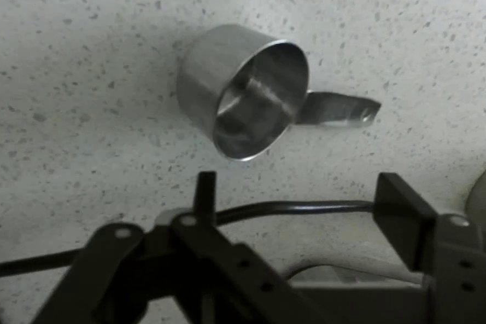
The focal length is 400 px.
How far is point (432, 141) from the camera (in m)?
0.26
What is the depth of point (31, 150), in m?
0.19
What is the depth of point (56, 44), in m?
0.17
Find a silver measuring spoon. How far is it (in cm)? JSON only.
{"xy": [204, 78], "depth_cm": 16.9}
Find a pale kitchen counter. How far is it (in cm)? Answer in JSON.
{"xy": [49, 49], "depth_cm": 16.9}
